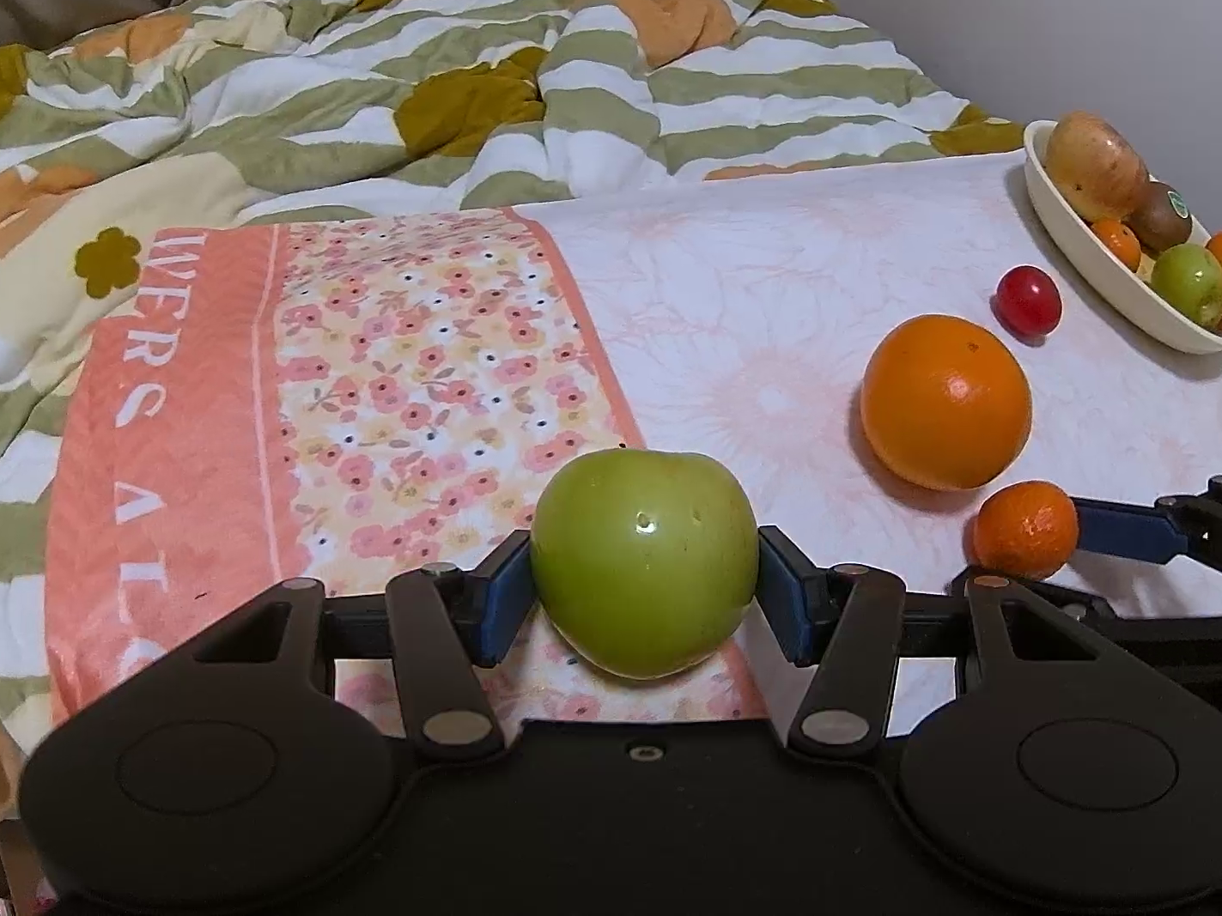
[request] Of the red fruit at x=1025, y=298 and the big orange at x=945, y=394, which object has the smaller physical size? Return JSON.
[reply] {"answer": "red fruit"}
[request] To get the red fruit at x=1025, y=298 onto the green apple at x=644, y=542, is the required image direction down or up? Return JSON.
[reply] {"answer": "down"}
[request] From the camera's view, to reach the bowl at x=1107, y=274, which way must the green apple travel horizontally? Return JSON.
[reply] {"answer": "right"}
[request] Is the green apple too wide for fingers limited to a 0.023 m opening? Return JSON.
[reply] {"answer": true}
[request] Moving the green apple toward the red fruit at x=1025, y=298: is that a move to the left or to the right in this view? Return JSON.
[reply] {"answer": "right"}
